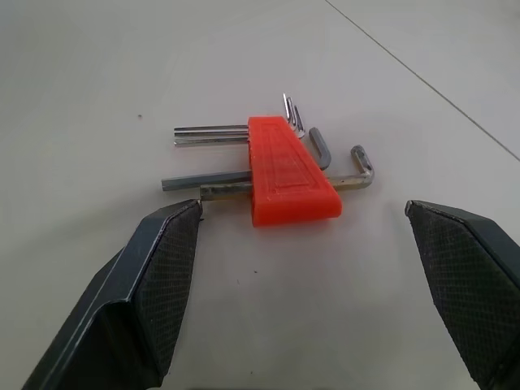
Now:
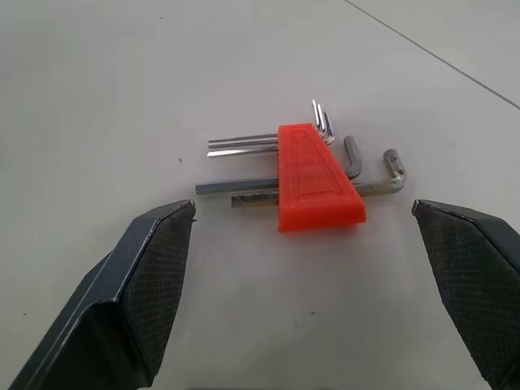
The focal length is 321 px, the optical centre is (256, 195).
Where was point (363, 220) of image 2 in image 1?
moved
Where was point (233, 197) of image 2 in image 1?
moved
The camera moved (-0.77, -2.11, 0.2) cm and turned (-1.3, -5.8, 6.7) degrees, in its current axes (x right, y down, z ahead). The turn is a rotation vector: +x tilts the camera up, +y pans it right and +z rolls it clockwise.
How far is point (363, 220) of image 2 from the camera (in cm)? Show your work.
In image 1: it moved, so can't triangulate
Depth ~ 9.9 cm
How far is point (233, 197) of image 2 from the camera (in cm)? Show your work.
In image 1: it moved, so can't triangulate
Depth ~ 11.7 cm
